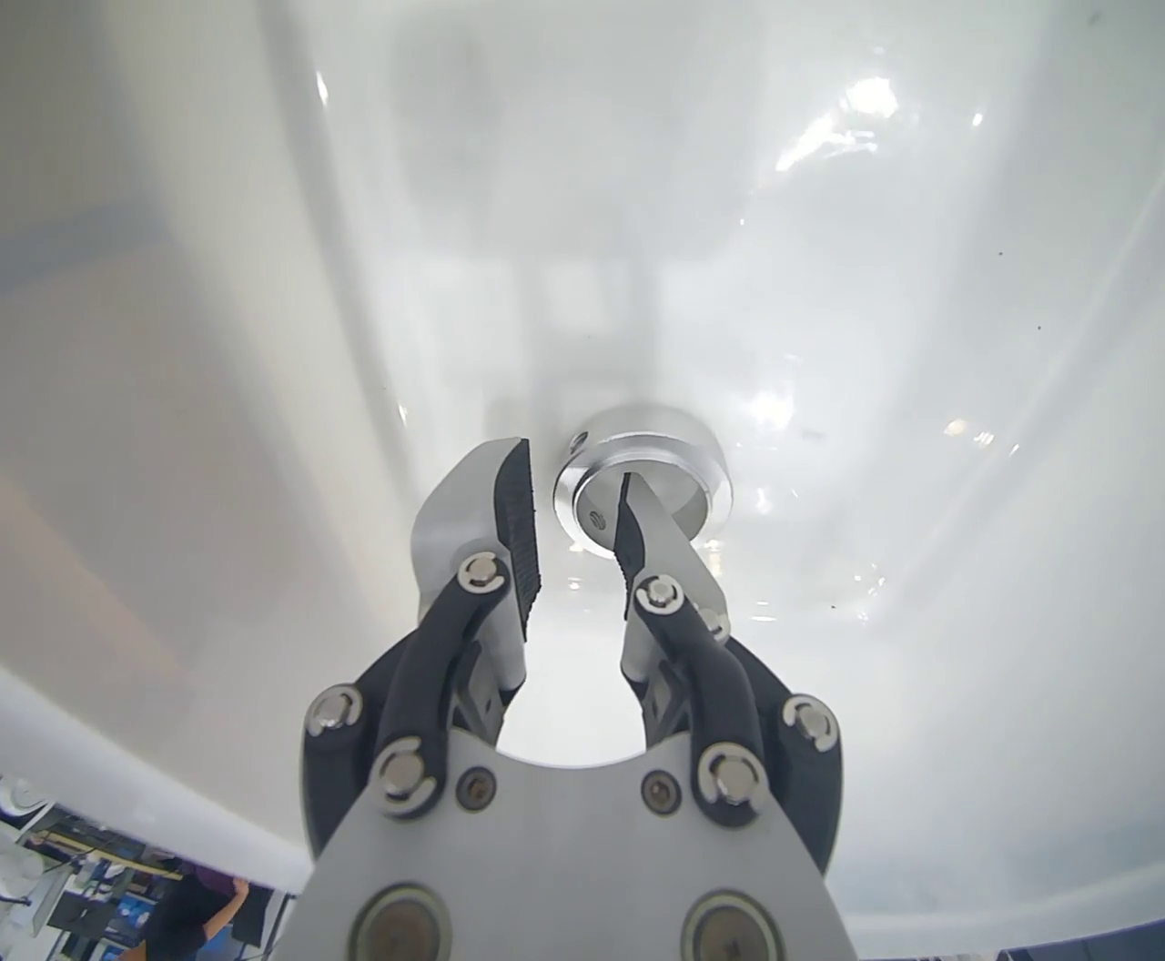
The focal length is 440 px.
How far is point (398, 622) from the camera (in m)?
0.193
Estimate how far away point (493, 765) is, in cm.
6.1
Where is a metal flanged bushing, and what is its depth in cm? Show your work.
Position in the image: (665, 445)
Edge pixels: (554, 491), (724, 465)
Span in pixels = √((724 − 554)² + (491 − 465)²) = 172 px
Actual span ≈ 4.7 cm
Depth = focal length × actual span / span in pixels = 440 × 4.7 / 172 = 12.0 cm
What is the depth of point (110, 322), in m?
0.087
